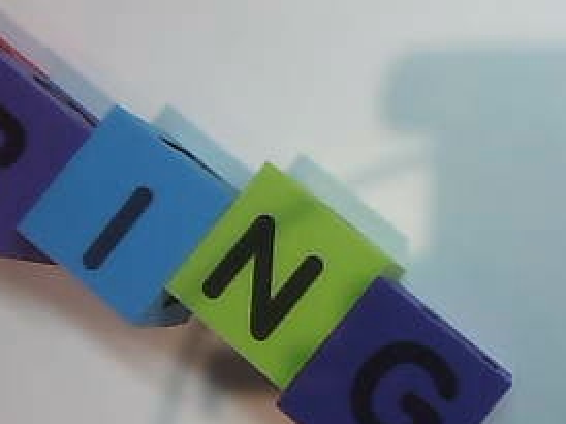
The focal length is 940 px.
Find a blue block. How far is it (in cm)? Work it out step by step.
Position in the image: (129, 209)
Opposite edges: (89, 286), (191, 159)
Size in the image = √((191 − 89)² + (286 − 159)²) = 163 px
Physical size ≈ 5.1 cm
Depth = focal length × physical size / size in the image = 940 × 5.1 / 163 = 29.4 cm
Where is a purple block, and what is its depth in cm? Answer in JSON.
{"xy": [395, 389], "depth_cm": 27.3}
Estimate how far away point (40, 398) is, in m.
0.343
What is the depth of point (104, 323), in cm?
34.2
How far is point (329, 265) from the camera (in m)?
0.279
